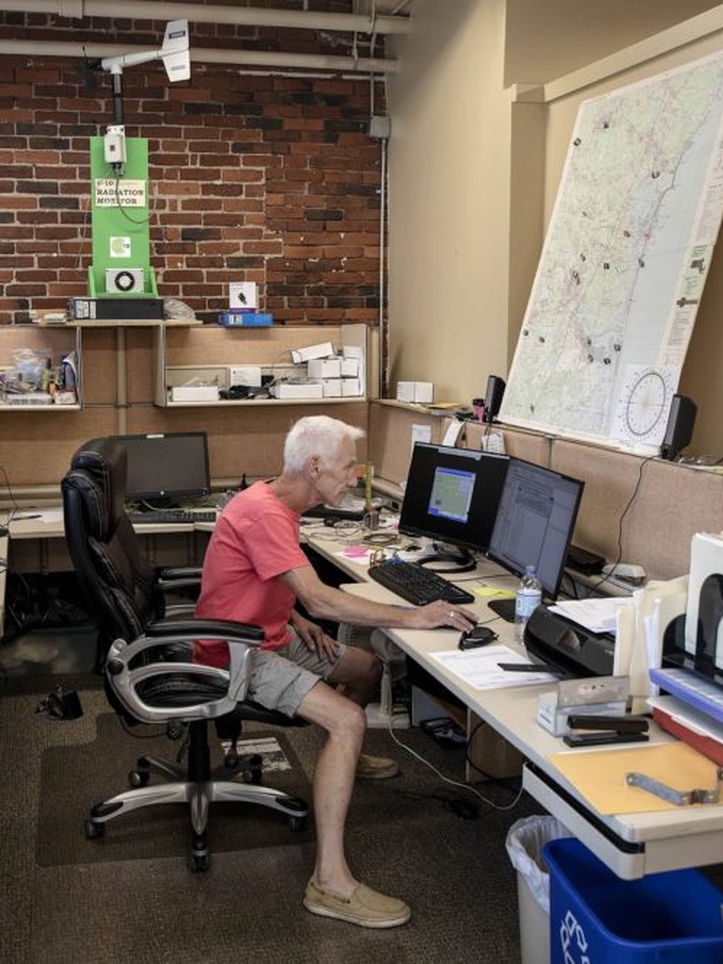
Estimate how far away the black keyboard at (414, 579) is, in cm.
311.3
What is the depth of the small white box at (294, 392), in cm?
500.4
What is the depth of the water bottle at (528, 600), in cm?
274.4
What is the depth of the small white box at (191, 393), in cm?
487.1
